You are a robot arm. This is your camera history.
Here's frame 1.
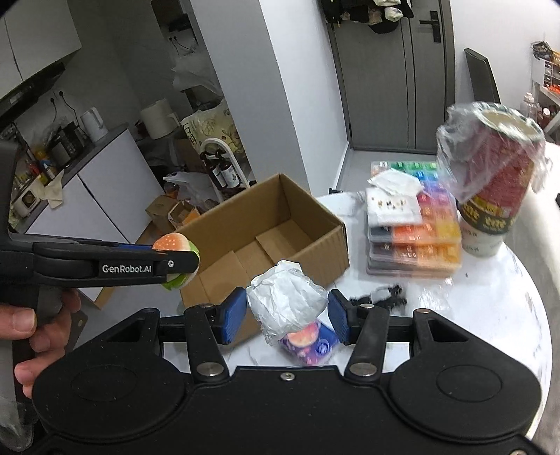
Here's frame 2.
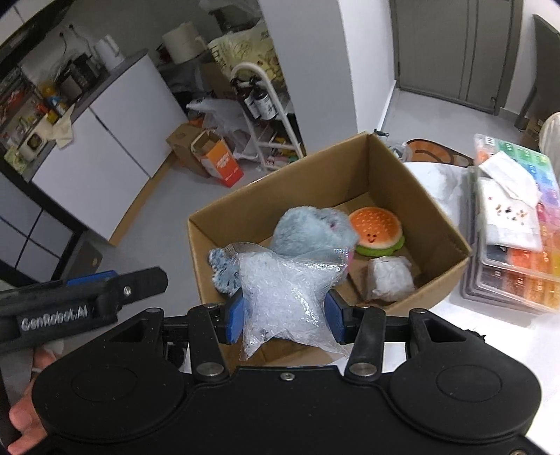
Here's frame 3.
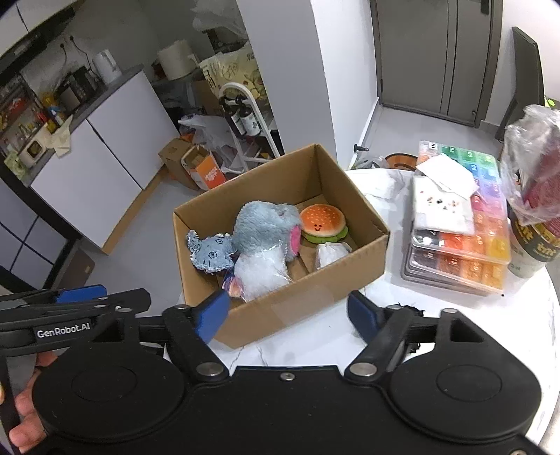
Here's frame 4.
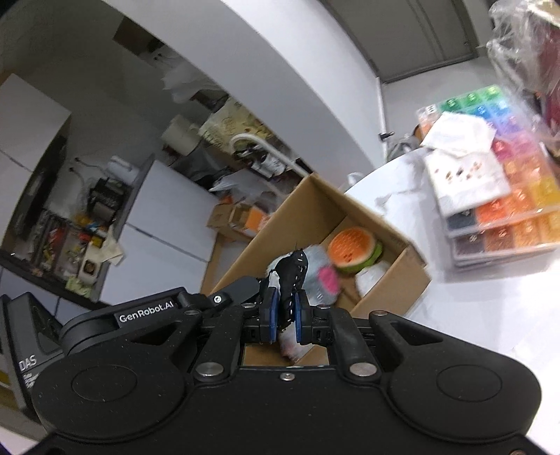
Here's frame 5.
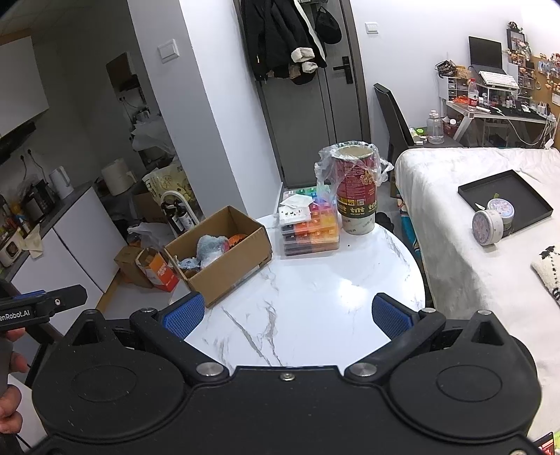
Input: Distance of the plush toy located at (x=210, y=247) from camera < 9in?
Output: no
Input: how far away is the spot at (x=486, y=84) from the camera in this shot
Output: 48.2in
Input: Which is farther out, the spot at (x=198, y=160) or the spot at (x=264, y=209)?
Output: the spot at (x=264, y=209)
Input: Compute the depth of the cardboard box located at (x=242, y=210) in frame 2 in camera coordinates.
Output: 9.9in
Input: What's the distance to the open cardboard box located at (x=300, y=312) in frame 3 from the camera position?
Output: 10.3in
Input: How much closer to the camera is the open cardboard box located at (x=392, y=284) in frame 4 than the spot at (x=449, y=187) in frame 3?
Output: 3.0in
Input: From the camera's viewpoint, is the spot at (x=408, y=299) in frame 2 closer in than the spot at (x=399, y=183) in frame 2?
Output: yes
